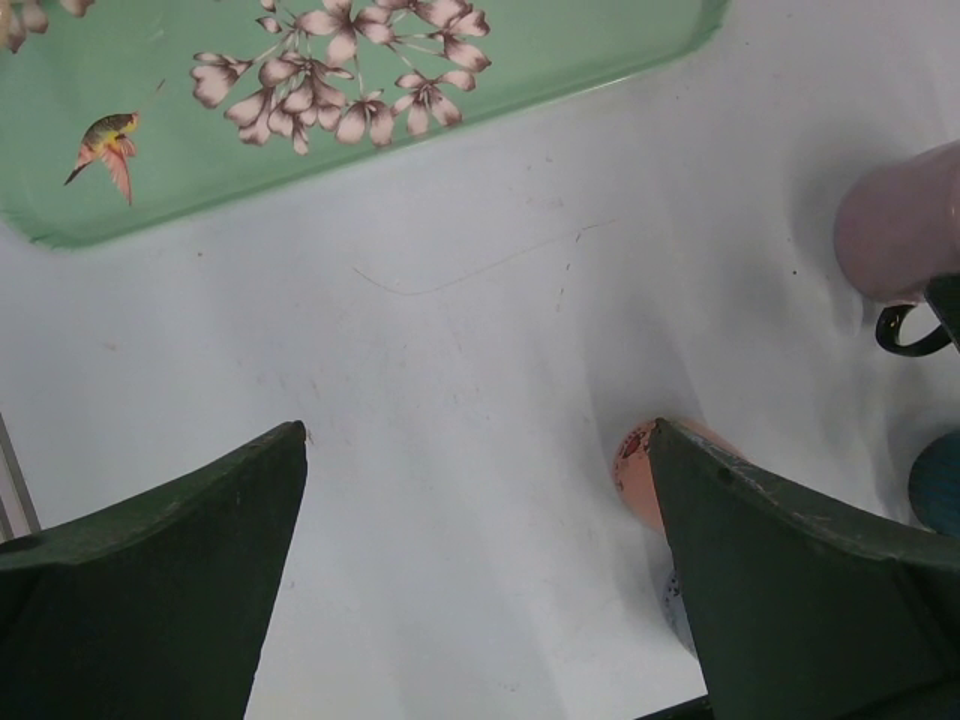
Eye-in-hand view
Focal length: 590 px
Operator: If a marble started at the lilac mug and rolled straight toward the left edge of the photo, would it cross the photo's centre line?
Robot: Yes
Operator: If this photo were placed immediately to the right of another photo, would the lilac mug be closer to the join than to this photo's outer edge?
Robot: No
Operator: Counting pixel columns from the left edge, does the floral tray @ column 152, row 111 come after the middle column?
Robot: No
